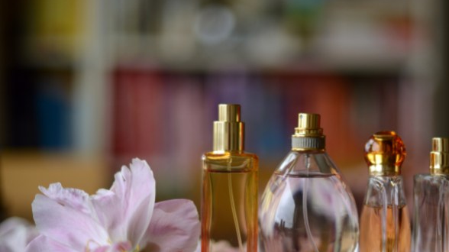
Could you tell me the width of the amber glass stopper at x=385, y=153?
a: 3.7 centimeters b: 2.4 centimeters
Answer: b
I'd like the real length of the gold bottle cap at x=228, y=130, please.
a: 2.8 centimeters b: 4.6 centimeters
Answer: a
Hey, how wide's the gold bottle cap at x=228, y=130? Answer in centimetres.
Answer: 1.9 centimeters
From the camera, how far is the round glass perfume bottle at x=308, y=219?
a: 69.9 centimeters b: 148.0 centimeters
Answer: a
